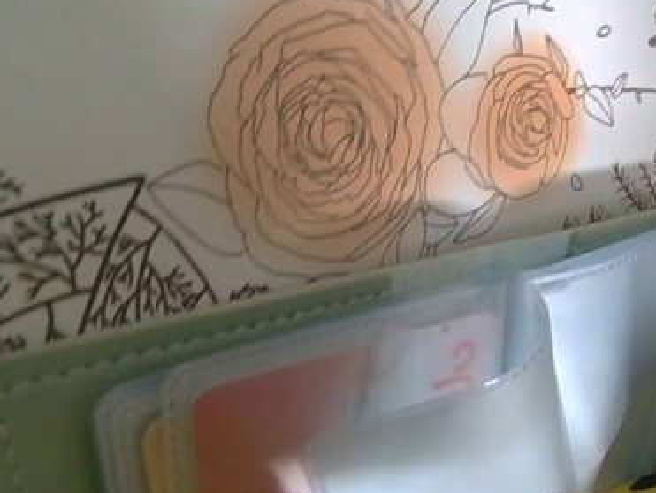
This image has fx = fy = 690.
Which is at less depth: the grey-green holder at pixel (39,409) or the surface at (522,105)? The grey-green holder at pixel (39,409).
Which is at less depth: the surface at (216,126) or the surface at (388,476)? The surface at (216,126).
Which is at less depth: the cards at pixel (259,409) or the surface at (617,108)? The cards at pixel (259,409).
